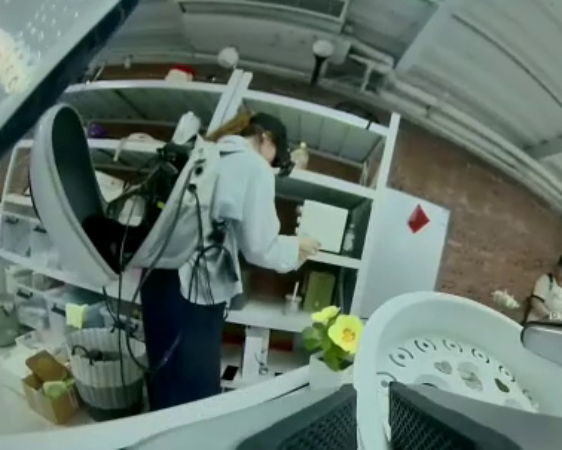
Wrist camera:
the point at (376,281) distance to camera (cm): 122
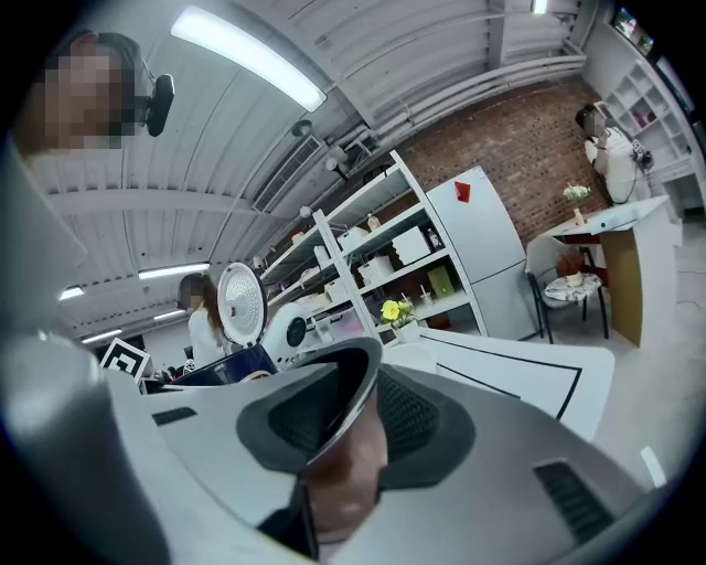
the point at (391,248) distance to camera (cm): 201
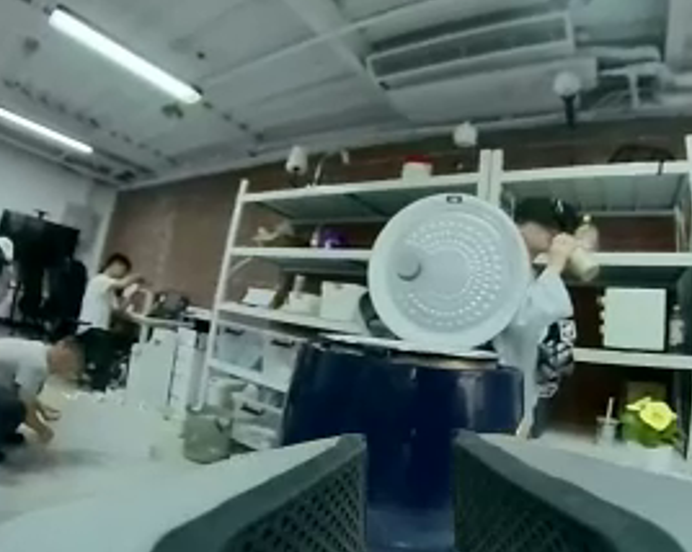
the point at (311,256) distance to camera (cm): 242
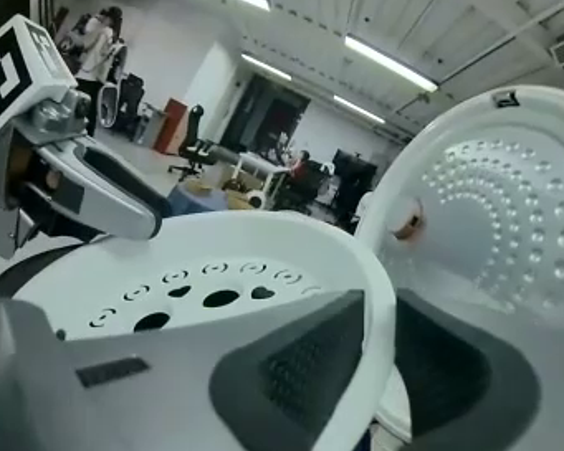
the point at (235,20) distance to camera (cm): 390
